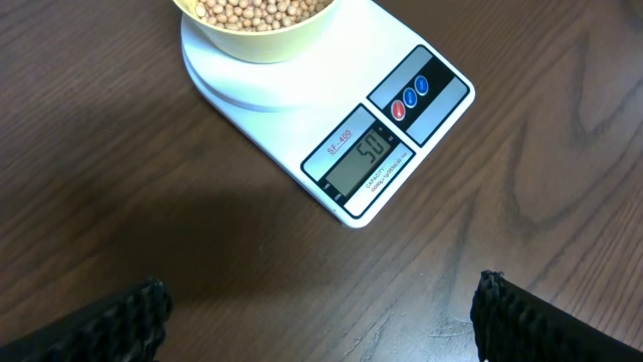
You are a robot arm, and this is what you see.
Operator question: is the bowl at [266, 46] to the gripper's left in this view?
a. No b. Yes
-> b
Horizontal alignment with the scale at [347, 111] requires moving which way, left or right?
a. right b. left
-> a
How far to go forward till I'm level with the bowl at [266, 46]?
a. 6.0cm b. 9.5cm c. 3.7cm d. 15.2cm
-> d
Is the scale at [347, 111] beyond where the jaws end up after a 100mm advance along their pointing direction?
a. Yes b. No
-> a
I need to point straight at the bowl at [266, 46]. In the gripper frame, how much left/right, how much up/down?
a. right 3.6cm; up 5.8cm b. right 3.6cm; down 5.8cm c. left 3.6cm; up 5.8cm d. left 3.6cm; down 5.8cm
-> c
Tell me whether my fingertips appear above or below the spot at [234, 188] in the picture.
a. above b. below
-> b
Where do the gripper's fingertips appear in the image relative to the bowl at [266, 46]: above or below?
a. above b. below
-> b
